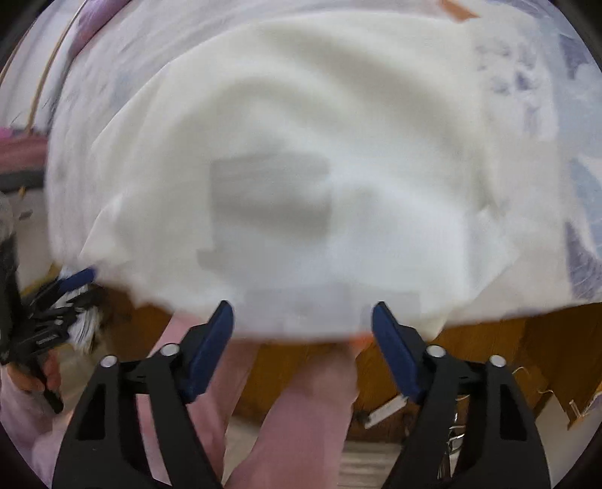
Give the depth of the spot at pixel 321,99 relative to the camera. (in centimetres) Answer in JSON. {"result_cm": 16.4}
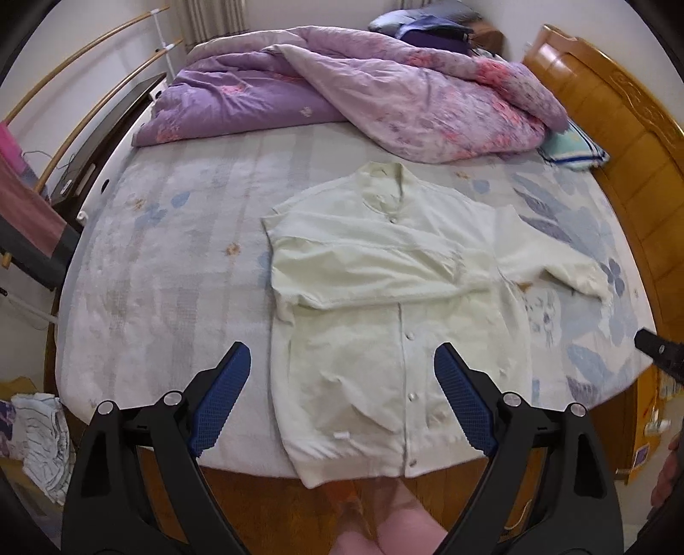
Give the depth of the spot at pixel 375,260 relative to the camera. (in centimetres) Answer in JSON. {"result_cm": 50.5}
